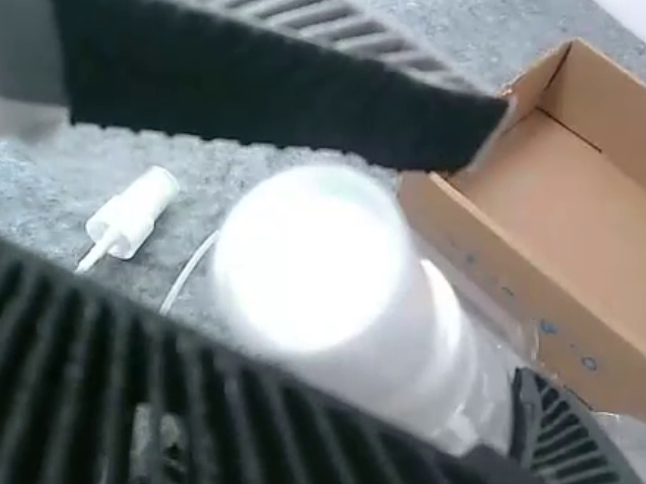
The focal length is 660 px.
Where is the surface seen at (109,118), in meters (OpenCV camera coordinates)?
(-0.030, -0.017, 0.096)

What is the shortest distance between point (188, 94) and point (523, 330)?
0.789 ft

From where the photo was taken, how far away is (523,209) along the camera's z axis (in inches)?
13.68

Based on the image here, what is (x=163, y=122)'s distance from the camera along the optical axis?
0.097m

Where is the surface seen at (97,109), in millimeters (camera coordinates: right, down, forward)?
(-31, -18, 95)

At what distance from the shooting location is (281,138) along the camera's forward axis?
0.330ft

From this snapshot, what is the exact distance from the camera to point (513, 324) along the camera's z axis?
0.300m

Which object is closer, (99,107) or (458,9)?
(99,107)

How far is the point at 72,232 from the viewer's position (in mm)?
297

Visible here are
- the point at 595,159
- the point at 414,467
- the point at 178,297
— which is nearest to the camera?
the point at 414,467

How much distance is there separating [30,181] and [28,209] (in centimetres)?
1.5

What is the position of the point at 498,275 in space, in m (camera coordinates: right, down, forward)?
(0.080, 0.015, 0.295)

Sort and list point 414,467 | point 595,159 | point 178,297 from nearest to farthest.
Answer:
1. point 414,467
2. point 178,297
3. point 595,159

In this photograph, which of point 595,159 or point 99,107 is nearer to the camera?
point 99,107

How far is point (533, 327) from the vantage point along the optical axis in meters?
0.296

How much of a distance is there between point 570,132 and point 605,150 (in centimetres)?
2.3

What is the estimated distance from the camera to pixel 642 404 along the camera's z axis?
0.905 ft

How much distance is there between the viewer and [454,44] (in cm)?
40.9

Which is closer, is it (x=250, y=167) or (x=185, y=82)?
(x=185, y=82)

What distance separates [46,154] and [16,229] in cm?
4.2

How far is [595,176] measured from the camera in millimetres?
369

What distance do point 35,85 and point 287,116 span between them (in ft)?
0.109

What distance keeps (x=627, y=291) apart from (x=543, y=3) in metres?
0.228
